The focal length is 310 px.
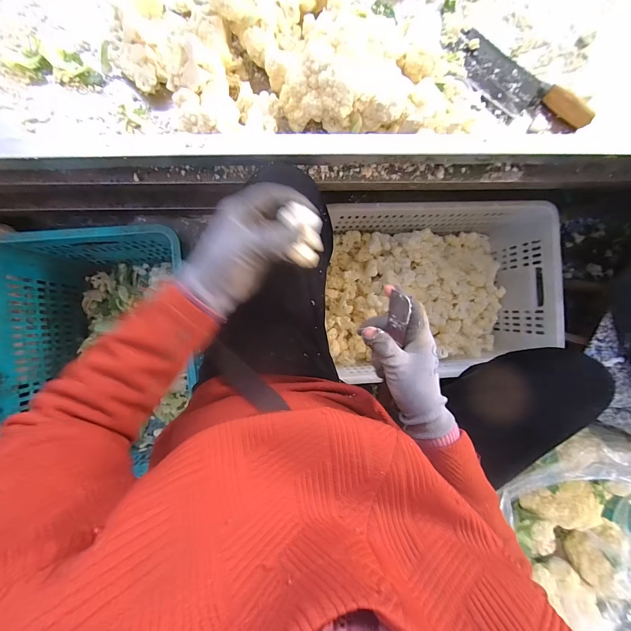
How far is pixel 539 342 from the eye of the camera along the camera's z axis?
2.290 ft

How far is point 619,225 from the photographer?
35.99 inches

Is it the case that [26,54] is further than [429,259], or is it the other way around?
[429,259]

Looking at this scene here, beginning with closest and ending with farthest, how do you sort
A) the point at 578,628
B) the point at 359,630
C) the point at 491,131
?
1. the point at 359,630
2. the point at 491,131
3. the point at 578,628

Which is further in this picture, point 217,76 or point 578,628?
point 578,628

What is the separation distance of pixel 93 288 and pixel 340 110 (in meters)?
0.764

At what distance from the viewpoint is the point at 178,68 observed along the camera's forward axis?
0.417 meters

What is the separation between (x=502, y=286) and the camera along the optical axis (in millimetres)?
793

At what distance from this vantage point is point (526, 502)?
2.417ft

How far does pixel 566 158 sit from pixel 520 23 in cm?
26.9

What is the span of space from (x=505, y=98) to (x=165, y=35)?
539mm

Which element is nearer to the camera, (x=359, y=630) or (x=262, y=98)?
(x=359, y=630)

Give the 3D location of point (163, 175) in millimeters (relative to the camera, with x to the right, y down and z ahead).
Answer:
(-232, -214, 467)

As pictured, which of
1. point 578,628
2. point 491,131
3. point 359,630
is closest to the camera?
point 359,630

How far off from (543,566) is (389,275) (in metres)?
0.794

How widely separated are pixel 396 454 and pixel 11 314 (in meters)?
0.768

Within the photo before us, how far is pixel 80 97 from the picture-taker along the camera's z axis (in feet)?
1.523

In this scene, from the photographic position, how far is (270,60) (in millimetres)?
425

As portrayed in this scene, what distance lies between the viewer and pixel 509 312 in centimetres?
78.6

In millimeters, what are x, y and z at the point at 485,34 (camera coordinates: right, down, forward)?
(291, -482, 525)

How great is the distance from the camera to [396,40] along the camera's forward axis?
1.578 feet

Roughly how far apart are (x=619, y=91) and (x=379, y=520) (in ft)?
2.710

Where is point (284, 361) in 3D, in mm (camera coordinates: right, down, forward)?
(-45, 66, 442)
